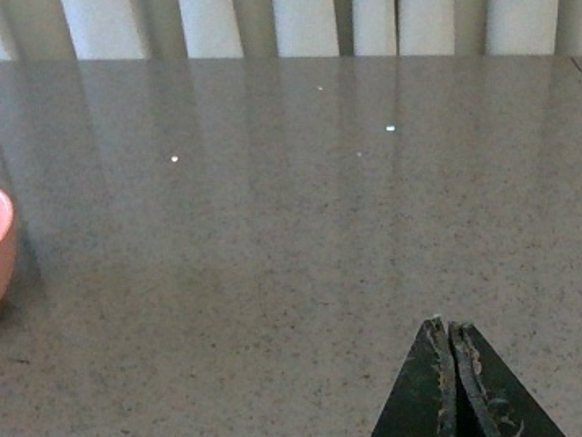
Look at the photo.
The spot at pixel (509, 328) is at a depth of 32 cm.
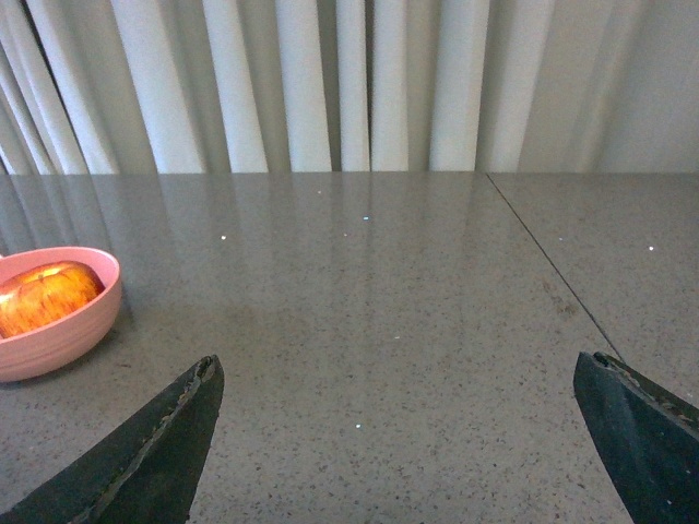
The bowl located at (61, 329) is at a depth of 29 cm.
